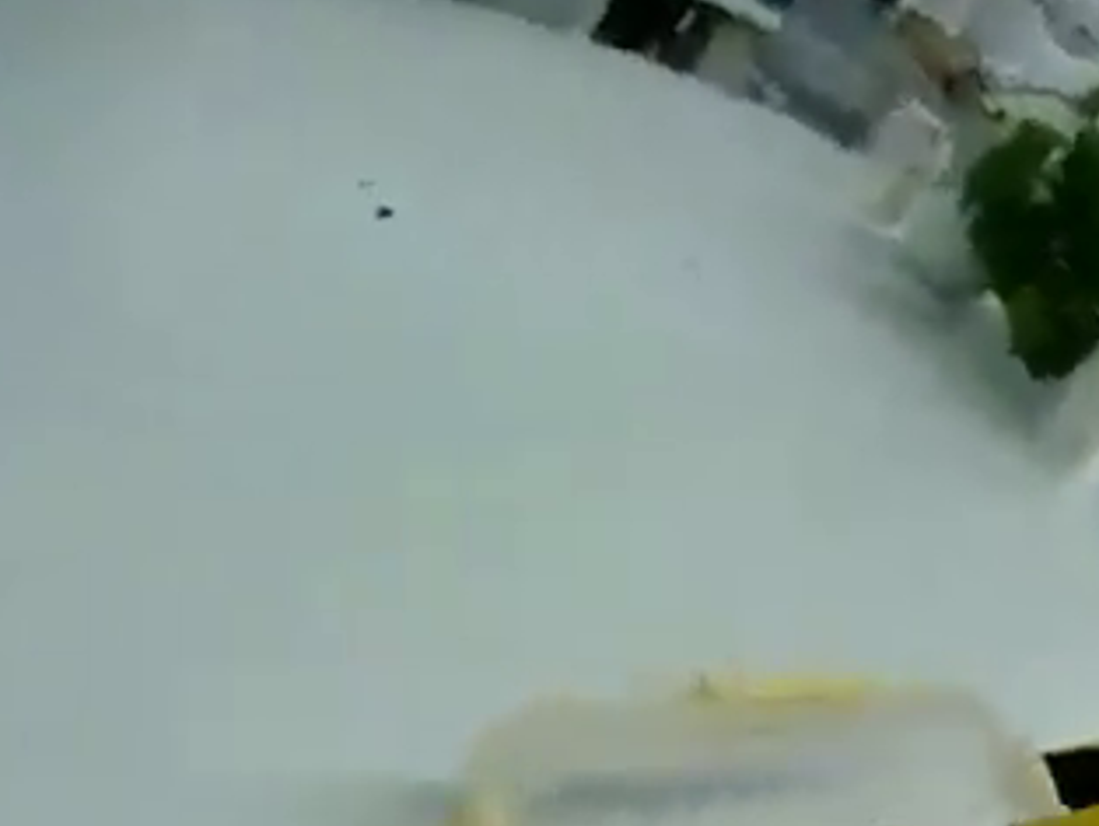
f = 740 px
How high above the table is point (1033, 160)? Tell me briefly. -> Its height is 189 millimeters.
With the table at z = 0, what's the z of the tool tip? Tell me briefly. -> The drop is 92 millimeters.
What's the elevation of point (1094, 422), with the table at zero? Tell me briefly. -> It's 57 millimeters up.
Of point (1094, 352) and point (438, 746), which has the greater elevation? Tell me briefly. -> It's point (1094, 352).
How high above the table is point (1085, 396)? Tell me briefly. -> Its height is 68 millimeters.
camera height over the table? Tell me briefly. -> It's 206 millimeters up.
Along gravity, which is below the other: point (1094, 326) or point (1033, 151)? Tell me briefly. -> Point (1094, 326) is lower.
